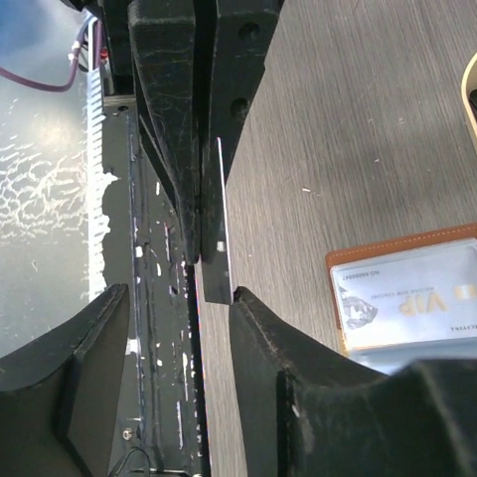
### If the photo were flipped vertically, which side would the credit card seen at (413, 295) be on, left or right?
right

### Moving the credit card seen at (413, 295) away from the photo's centre by pushing: which side is the pusher on, left or right?
left

